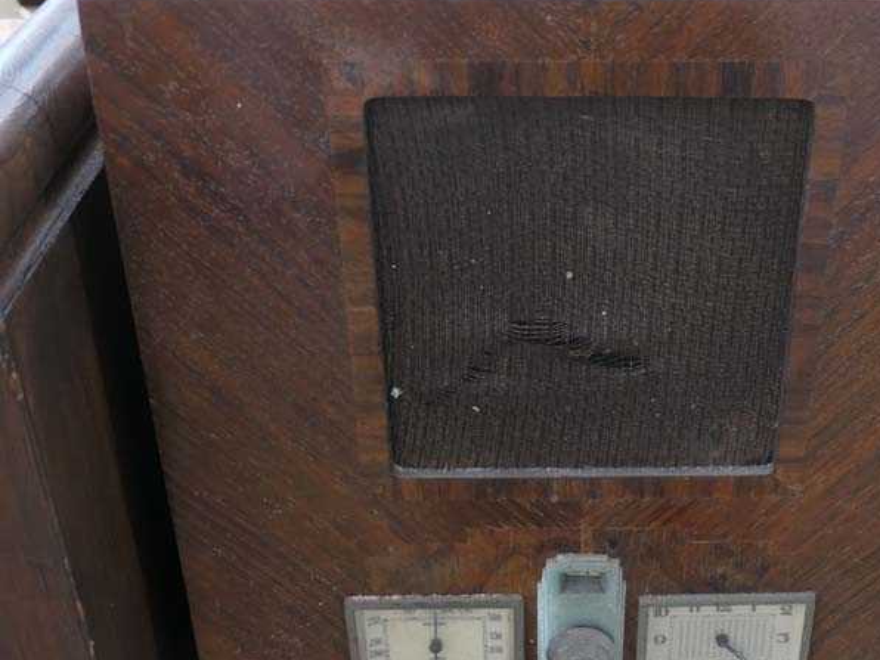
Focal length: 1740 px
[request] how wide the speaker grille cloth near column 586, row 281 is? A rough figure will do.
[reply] 0.19 metres
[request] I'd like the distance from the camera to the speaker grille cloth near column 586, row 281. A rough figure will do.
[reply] 0.79 metres
